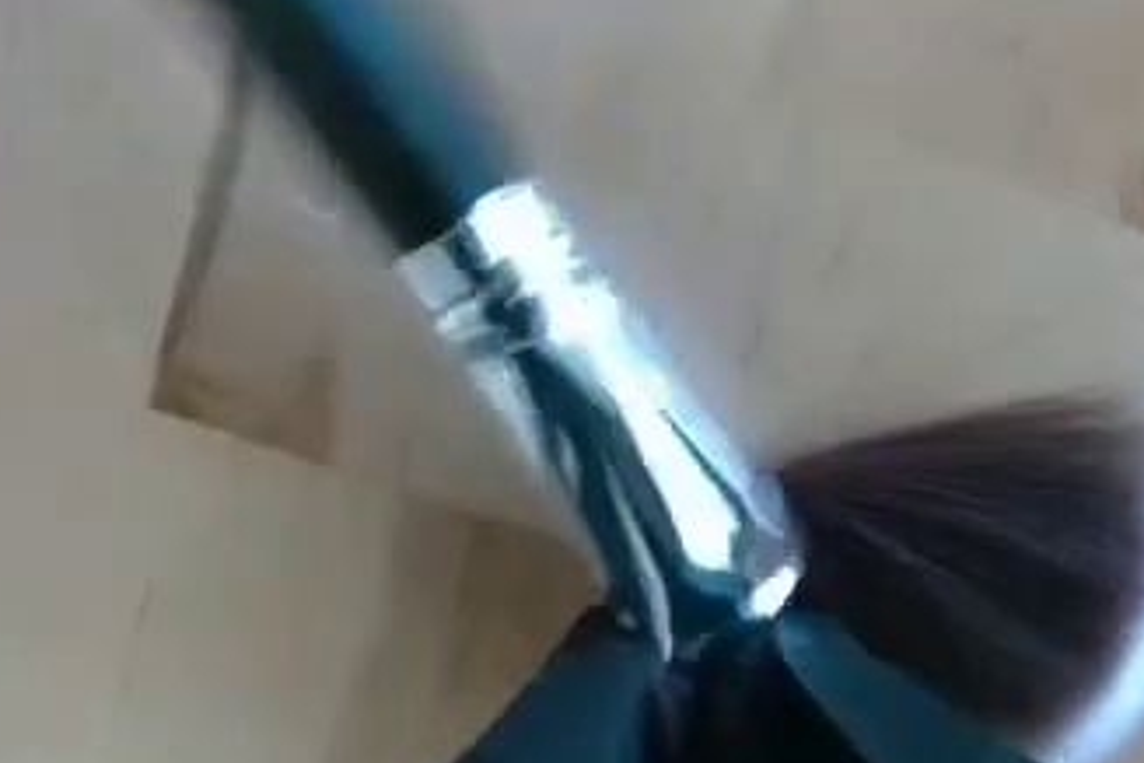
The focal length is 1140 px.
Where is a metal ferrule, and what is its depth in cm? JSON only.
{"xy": [680, 512], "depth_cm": 9.0}
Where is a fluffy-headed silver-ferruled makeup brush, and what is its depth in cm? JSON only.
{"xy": [1002, 530], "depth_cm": 9.7}
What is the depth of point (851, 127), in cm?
9.7
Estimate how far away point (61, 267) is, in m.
0.100
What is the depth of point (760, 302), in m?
0.101
